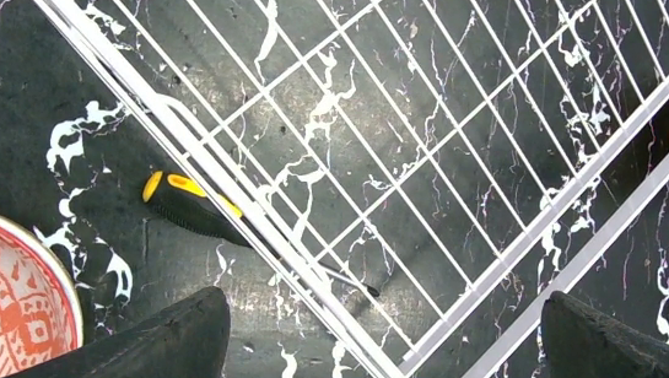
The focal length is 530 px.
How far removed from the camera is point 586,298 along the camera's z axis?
1.339ft

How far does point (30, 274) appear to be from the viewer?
0.810ft

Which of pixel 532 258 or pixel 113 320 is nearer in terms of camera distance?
pixel 113 320

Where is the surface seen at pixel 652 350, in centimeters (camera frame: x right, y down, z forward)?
(5.8, 2.9, 8.8)

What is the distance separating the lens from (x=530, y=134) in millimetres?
382

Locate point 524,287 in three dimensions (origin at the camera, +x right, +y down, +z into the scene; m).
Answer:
(0.146, 0.075, 0.389)

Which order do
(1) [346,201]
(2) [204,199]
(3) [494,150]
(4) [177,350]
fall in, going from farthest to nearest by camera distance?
(3) [494,150]
(1) [346,201]
(2) [204,199]
(4) [177,350]

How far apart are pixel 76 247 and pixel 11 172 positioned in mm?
48

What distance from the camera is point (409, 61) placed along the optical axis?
0.350m

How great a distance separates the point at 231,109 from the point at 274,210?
6.3cm

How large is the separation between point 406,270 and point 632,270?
0.705 feet

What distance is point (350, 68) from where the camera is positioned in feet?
1.110

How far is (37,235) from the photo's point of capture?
292 mm

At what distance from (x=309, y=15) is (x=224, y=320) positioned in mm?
230

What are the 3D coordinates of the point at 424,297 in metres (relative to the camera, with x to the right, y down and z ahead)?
(0.063, 0.076, 0.363)

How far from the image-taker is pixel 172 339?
112 mm

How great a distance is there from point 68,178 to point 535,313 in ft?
0.840

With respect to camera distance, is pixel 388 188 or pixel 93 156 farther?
pixel 388 188

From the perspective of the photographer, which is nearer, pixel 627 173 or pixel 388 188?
pixel 388 188

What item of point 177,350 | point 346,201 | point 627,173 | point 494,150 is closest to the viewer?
point 177,350

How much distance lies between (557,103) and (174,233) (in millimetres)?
283

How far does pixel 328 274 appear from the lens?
1.118 ft

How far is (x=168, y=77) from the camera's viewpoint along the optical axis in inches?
12.09
